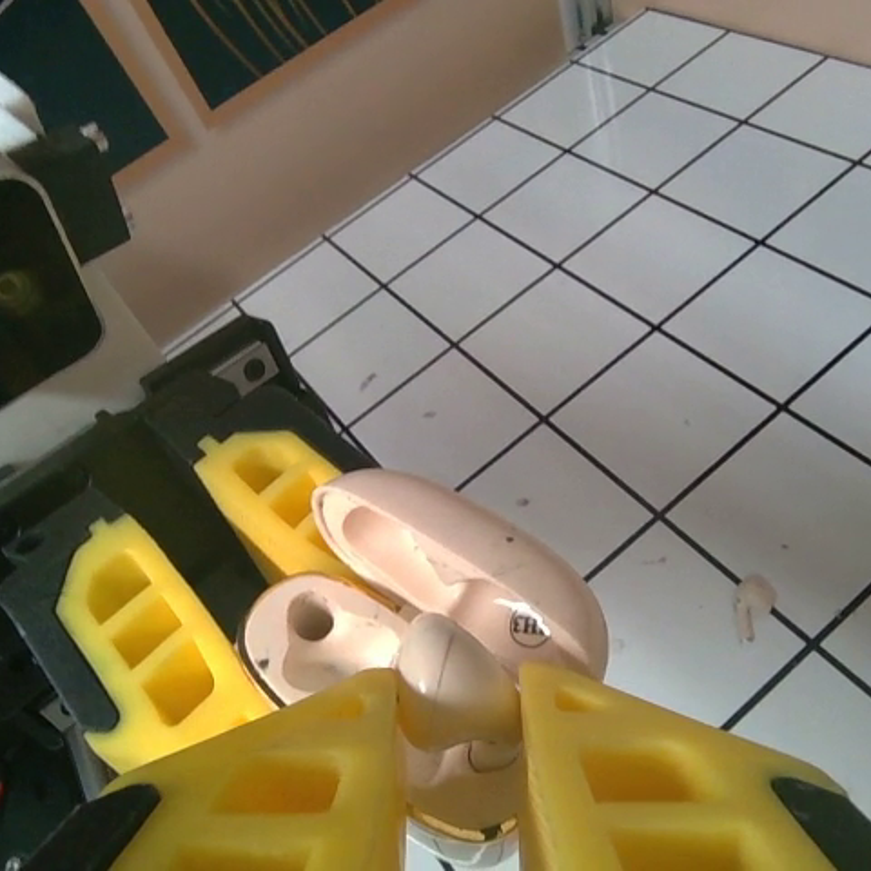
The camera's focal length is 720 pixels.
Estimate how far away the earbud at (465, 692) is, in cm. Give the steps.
Actual size ~ 1.4 cm
Opposite edges: (400, 692), (516, 692)
Apparent size = 516 - 400 = 116 px
Distance from the camera = focal length * actual size / apparent size = 720 * 1.4 / 116 = 8.7 cm
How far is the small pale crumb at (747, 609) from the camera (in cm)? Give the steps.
Actual size ~ 2.9 cm
Opposite edges: (737, 627), (766, 579)
Apparent size = sqrt((766 - 737)**2 + (627 - 579)**2) = 56 px
Distance from the camera = focal length * actual size / apparent size = 720 * 2.9 / 56 = 37.3 cm
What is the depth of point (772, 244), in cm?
49.1
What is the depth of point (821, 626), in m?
0.346
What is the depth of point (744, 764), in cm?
6.4
